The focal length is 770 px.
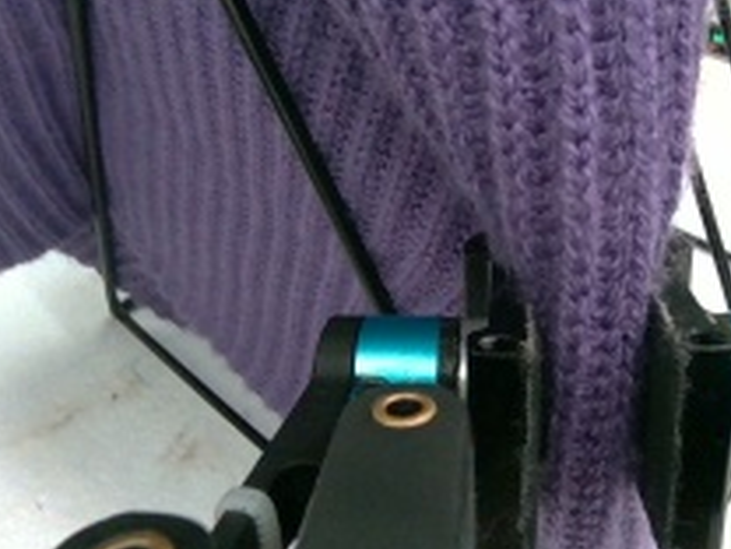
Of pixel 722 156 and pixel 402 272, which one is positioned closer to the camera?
pixel 402 272

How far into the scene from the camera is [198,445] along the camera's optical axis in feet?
0.763

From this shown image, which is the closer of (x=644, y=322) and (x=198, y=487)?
(x=644, y=322)

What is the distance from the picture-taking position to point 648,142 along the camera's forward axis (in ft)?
0.266

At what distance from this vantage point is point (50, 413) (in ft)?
0.816

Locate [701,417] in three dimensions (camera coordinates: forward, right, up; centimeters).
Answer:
(7.7, 3.5, -1.5)

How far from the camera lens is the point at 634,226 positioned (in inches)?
3.31

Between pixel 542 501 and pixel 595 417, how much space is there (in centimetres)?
1.3

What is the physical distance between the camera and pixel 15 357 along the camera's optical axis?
0.882 ft

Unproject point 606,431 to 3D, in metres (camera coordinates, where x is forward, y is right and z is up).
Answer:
(0.090, 0.029, -0.019)

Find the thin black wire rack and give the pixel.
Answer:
(247,51)

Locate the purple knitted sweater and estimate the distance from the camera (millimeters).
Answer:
[521, 86], 82 millimeters

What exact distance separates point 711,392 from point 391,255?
0.062m

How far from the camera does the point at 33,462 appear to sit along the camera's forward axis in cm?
23.6

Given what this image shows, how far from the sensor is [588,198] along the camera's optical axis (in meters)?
0.083

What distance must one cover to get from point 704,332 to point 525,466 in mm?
25

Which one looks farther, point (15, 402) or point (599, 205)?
point (15, 402)

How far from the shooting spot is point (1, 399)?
25.6cm
